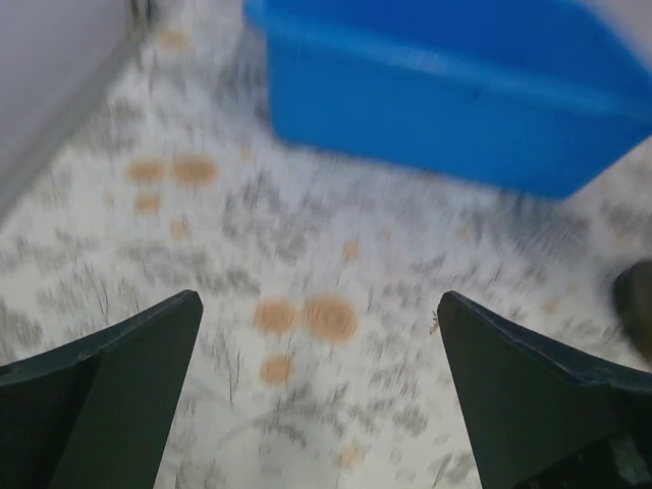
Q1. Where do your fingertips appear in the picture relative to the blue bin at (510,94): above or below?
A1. below

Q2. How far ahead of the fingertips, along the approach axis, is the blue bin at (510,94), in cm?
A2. around 20.9cm

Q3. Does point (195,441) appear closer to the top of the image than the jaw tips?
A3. no

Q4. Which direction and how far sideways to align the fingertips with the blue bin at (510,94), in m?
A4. right 0.147m

